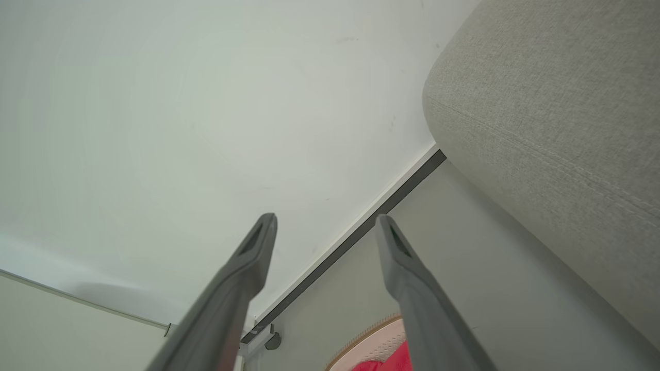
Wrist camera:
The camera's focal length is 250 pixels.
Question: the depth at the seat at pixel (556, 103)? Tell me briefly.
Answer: Estimated at 0.191 m.

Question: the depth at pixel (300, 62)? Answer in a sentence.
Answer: Its depth is about 0.565 m.

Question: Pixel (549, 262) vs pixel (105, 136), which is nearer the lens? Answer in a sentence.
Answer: It's pixel (549, 262).

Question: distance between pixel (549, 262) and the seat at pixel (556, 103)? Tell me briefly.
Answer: Roughly 0.356 m.

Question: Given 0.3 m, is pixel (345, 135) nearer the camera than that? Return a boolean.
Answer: False

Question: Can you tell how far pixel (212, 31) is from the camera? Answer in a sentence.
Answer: It's 0.516 m away.

